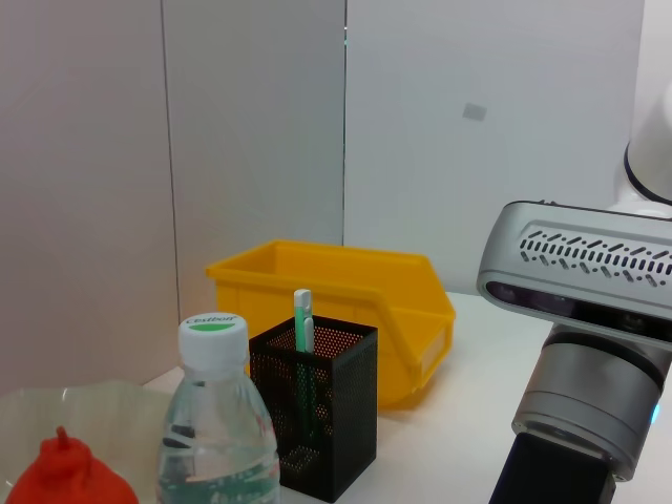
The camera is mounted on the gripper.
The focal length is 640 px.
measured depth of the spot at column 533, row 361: 70.1 cm
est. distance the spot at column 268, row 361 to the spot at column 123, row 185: 24.1 cm
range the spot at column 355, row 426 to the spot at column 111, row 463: 19.0 cm
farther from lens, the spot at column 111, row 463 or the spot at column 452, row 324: the spot at column 452, row 324
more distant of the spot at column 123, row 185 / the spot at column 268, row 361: the spot at column 123, row 185
